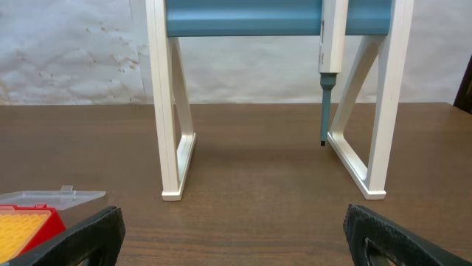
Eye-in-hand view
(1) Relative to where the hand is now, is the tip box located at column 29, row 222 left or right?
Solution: That's left.
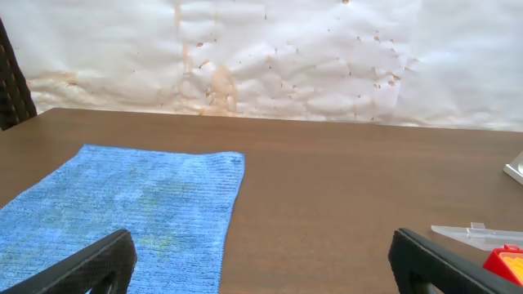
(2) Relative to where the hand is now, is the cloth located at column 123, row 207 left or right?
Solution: That's left.
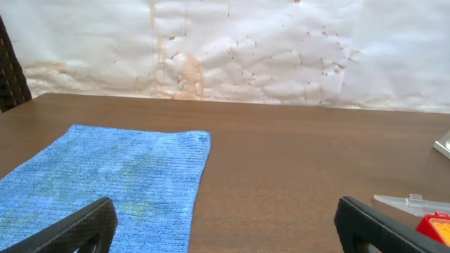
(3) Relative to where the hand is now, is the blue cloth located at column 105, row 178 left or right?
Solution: That's left.
